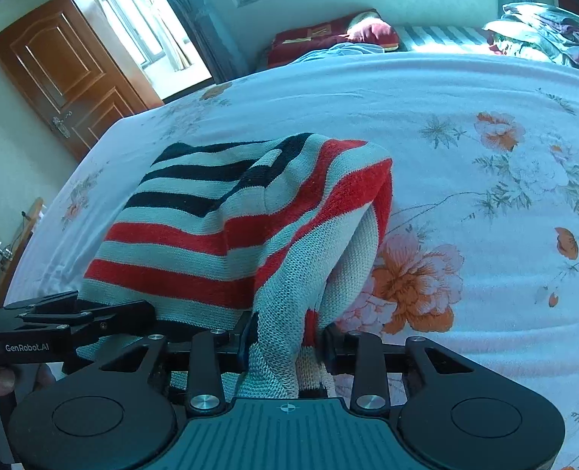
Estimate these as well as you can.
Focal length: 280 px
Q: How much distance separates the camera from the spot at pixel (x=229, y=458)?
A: 3.8 cm
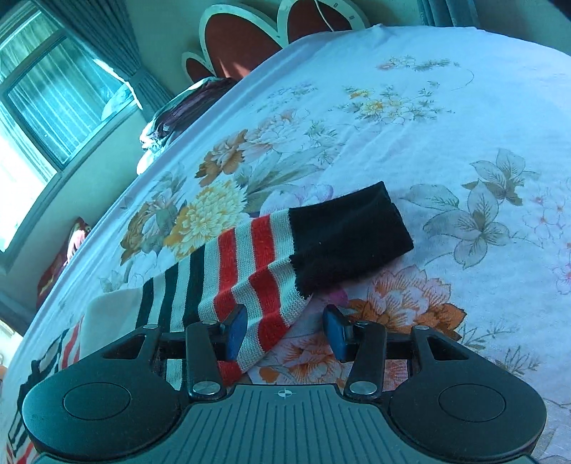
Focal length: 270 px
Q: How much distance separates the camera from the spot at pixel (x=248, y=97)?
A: 46.9 cm
